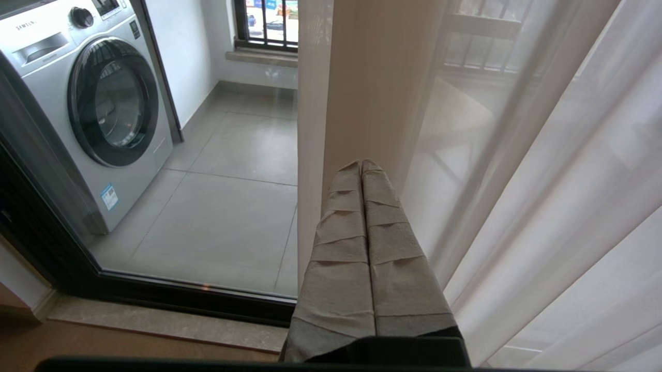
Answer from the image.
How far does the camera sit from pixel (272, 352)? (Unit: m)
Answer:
approx. 1.036 m
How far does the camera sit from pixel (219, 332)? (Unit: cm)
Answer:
approx. 107.5 cm
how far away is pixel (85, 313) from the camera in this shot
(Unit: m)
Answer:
approx. 1.089 m
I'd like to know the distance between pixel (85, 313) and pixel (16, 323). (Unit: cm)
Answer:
approx. 19.3 cm
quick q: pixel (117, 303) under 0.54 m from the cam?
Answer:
no
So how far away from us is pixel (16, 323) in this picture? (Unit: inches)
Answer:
approx. 41.7 in
